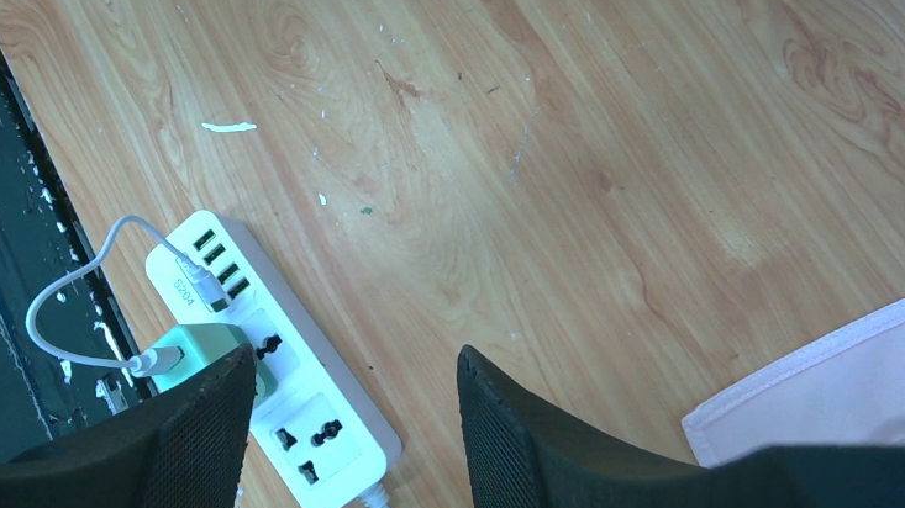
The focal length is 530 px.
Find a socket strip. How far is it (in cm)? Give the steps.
Position in the image: (321, 430)
Opposite edges: (176, 229), (363, 491)
Apparent span = √((363 - 176)² + (491 - 229)²) = 322 px
True span ≈ 15.7 cm
Depth = focal length · true span / apparent span = 530 · 15.7 / 322 = 25.8 cm
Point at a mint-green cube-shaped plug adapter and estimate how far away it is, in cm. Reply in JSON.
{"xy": [209, 339], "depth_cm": 22.3}
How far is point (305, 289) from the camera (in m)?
0.28
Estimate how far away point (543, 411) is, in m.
0.10
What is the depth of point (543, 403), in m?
0.10
